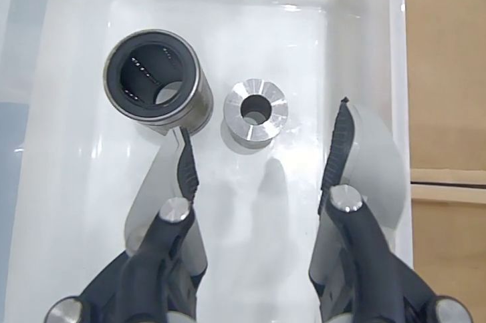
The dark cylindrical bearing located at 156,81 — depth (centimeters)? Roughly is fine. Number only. 22
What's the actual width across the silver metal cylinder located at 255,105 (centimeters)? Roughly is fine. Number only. 4
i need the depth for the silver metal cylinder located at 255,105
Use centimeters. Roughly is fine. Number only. 20
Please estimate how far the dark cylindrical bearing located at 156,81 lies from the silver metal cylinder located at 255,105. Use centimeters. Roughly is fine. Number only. 8
